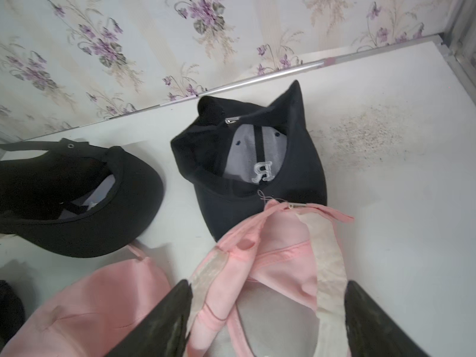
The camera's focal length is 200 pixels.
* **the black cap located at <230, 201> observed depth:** 27.6 cm
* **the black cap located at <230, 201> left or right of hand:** left
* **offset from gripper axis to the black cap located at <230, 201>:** left by 4.7 cm; down by 6.3 cm
